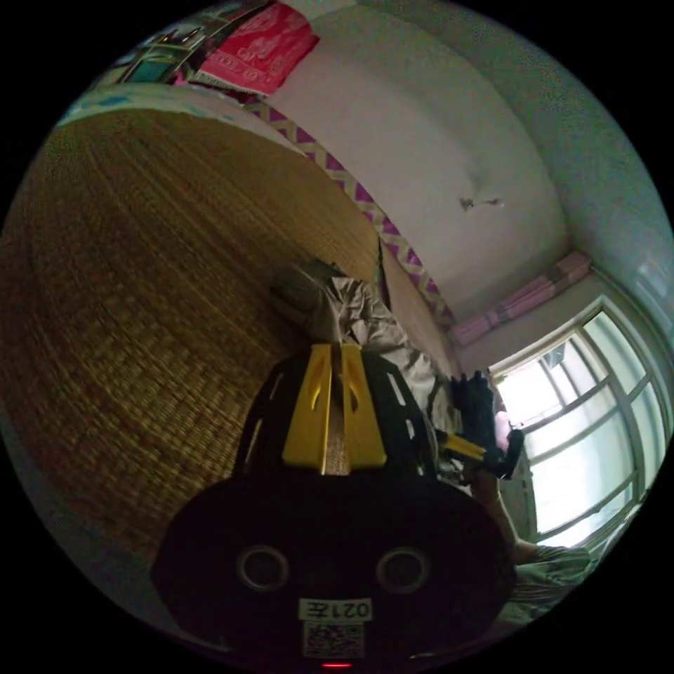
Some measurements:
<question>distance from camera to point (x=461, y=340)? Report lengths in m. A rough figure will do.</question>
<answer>I'd estimate 2.38 meters.</answer>
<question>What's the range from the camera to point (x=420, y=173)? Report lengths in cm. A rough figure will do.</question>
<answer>That's 150 centimeters.</answer>
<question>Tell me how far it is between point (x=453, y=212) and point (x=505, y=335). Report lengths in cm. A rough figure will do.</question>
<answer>roughly 161 centimeters</answer>
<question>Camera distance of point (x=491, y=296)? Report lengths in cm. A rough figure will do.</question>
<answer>Maybe 224 centimeters.</answer>
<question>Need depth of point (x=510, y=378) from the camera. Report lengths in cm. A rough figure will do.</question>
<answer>Its depth is about 186 centimeters.</answer>
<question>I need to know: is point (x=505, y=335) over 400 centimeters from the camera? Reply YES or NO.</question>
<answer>NO</answer>
